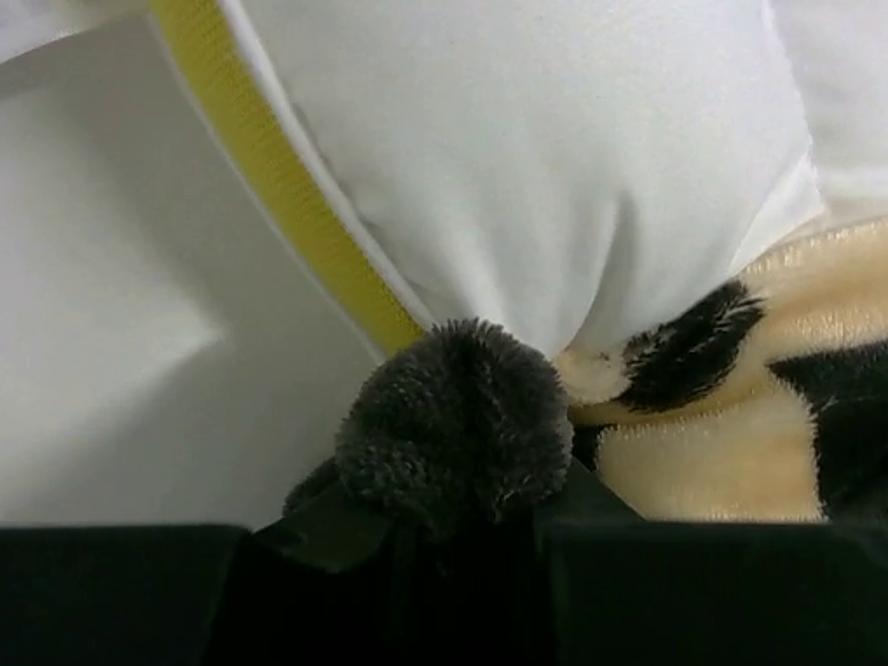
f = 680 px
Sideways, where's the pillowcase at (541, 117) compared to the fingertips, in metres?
Right 0.012 meters
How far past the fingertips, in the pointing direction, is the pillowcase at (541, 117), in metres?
0.029 meters
